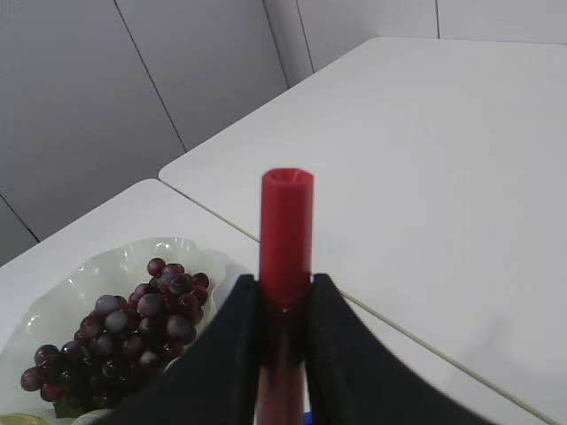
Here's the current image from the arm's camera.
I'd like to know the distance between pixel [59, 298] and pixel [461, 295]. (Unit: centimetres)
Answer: 40.9cm
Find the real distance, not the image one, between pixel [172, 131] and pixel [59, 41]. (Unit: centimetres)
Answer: 32.9cm
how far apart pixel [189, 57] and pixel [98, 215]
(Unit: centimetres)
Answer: 59.2cm
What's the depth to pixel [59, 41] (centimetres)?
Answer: 92.7cm
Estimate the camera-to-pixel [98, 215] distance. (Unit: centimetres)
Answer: 69.7cm
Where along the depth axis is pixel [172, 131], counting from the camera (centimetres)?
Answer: 115.7cm
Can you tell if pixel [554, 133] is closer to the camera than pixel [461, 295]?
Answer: No
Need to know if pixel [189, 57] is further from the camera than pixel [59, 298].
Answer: Yes
